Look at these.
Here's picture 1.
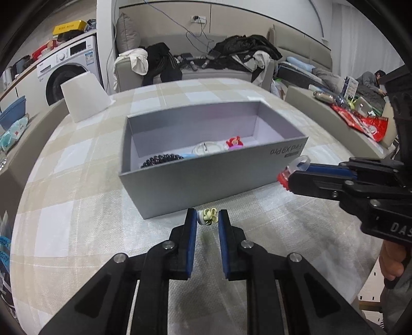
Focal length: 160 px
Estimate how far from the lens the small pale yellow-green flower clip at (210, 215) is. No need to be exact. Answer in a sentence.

I'd estimate 5 inches.

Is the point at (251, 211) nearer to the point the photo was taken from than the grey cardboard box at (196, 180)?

No

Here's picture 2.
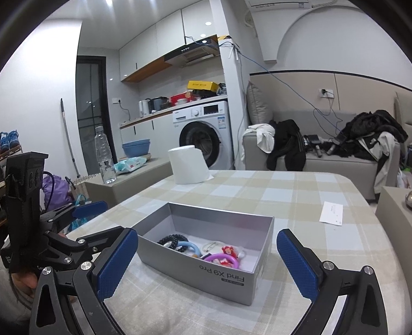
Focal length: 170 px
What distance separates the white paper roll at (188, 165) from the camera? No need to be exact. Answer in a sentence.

It's roughly 22 inches from the lens.

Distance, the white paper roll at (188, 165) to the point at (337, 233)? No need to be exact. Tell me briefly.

Estimated: 18 inches.

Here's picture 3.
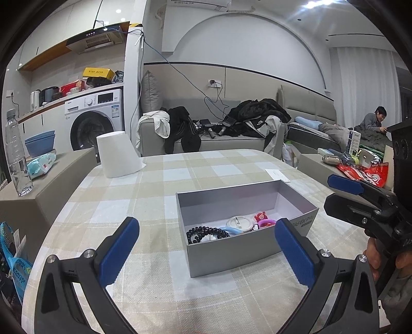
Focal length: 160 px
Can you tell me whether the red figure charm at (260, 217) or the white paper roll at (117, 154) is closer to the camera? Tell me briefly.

The red figure charm.

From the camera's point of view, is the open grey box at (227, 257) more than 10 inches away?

No

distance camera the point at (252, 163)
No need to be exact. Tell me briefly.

Depth: 20 inches.

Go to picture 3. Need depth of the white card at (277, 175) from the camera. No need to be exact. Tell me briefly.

Roughly 17 inches.

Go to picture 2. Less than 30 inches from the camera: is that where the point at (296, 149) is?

No

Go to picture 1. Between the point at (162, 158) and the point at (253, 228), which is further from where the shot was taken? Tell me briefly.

The point at (162, 158), by depth.

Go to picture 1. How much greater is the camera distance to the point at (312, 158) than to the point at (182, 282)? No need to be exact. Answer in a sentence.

The point at (312, 158) sits 4 inches further back.

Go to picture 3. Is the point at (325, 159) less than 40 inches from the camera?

Yes

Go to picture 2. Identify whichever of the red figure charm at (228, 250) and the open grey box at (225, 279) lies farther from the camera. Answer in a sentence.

It's the red figure charm.

